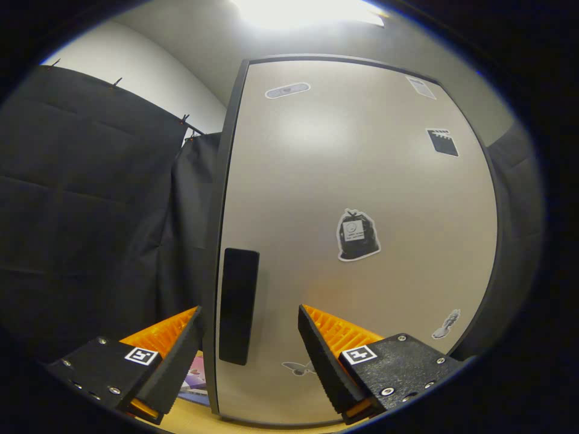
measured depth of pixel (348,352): 6.8 cm
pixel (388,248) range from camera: 17.1 cm
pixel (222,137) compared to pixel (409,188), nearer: pixel (409,188)
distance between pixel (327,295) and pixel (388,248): 7.9 cm
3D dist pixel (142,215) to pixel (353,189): 92.9 cm
